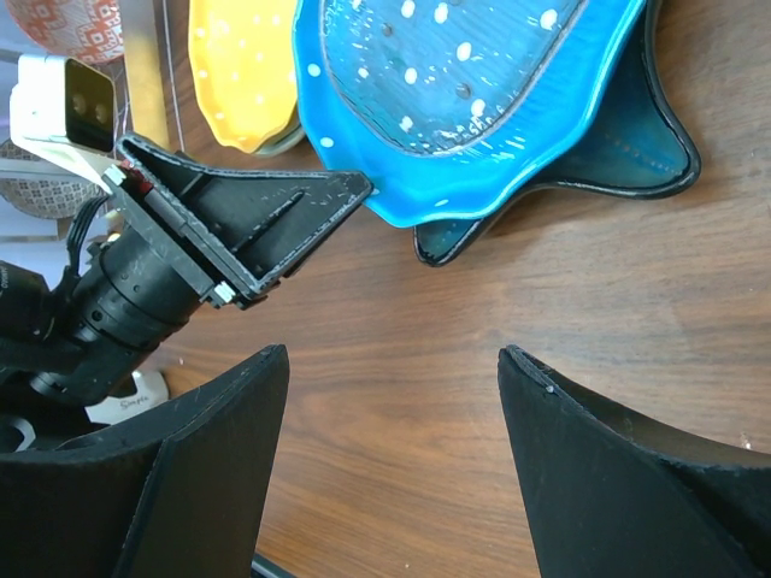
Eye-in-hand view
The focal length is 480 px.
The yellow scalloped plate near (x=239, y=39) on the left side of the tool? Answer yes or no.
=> yes
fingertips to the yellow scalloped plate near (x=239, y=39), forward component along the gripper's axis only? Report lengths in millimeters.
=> 331 mm
